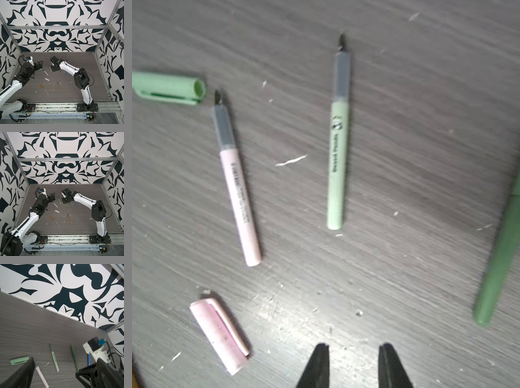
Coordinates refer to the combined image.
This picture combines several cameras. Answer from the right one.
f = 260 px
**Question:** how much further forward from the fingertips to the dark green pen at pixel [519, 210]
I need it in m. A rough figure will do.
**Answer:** 0.08 metres.

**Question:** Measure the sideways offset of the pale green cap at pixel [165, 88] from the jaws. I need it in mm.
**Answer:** 136 millimetres left.

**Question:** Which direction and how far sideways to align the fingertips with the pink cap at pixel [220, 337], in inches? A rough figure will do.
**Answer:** 4 inches left.

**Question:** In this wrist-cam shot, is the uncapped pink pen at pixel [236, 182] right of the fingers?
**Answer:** No.

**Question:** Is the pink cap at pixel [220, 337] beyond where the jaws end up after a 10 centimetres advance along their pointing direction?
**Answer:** No.

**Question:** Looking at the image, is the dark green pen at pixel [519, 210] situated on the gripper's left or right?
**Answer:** Right.

